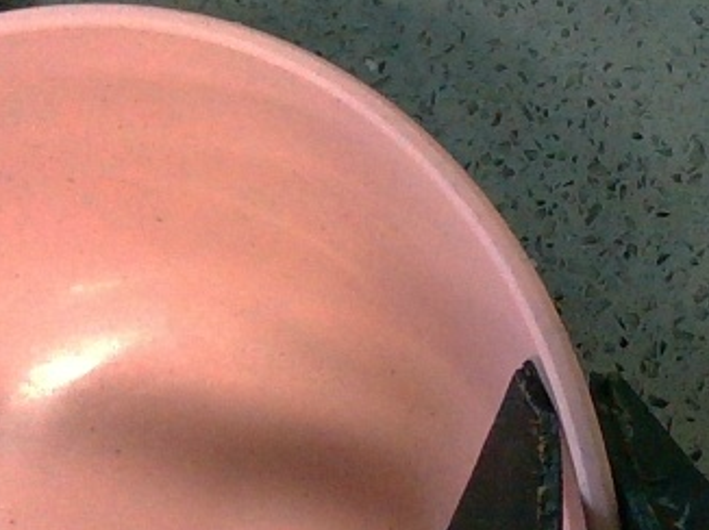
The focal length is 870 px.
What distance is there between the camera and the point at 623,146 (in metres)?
0.156

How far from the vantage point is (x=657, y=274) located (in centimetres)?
14.8

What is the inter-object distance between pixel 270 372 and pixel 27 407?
4.1cm

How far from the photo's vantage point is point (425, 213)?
98 millimetres

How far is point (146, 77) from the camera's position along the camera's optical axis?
11.3 centimetres

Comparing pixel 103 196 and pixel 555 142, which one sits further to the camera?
pixel 555 142

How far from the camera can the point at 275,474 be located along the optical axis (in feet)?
0.456

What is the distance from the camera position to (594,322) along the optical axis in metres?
0.150

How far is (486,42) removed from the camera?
0.169m

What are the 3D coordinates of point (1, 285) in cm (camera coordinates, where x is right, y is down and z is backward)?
(-5.5, 0.3, -14.5)

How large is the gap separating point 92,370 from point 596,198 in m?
0.091

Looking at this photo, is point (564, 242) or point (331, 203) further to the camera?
point (564, 242)

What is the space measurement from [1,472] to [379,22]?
10.7 cm

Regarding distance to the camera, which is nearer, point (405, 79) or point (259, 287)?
point (259, 287)

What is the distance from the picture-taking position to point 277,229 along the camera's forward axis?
130 mm

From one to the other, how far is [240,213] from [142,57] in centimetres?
3.0

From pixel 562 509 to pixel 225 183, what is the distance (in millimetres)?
72

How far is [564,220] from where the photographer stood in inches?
6.14

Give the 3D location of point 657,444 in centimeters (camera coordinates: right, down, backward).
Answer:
(2.9, 1.7, -8.2)

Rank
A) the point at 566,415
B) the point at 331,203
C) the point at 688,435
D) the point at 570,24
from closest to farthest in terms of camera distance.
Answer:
1. the point at 566,415
2. the point at 331,203
3. the point at 688,435
4. the point at 570,24

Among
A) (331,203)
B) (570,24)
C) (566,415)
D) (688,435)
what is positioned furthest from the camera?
(570,24)

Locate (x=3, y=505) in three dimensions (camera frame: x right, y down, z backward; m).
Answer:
(-0.055, 0.038, -0.147)
